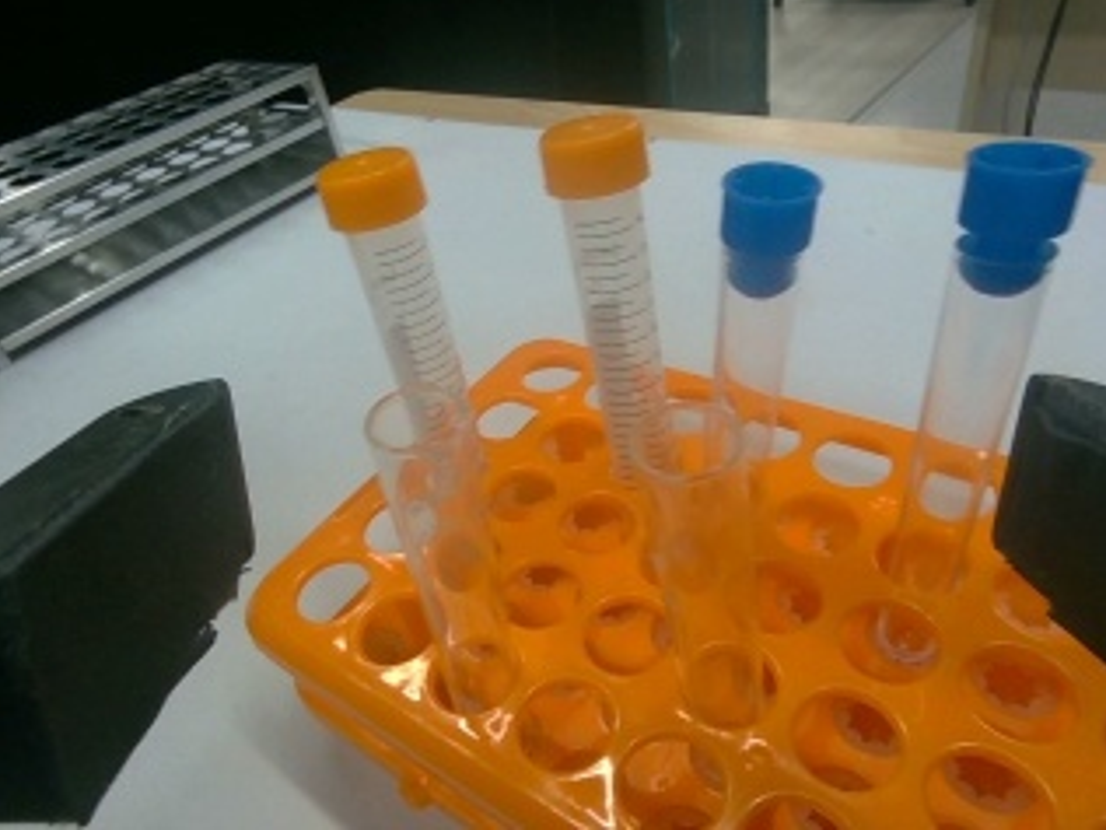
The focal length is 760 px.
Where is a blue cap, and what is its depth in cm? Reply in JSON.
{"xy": [771, 190], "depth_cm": 12.9}
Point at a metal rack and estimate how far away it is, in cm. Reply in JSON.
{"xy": [43, 225], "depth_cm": 38.8}
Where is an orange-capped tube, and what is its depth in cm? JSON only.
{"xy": [596, 155], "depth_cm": 14.3}
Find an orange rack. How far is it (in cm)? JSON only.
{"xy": [1013, 737], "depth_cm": 12.6}
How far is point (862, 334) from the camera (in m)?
0.298
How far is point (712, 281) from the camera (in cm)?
34.6
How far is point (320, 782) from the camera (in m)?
0.191
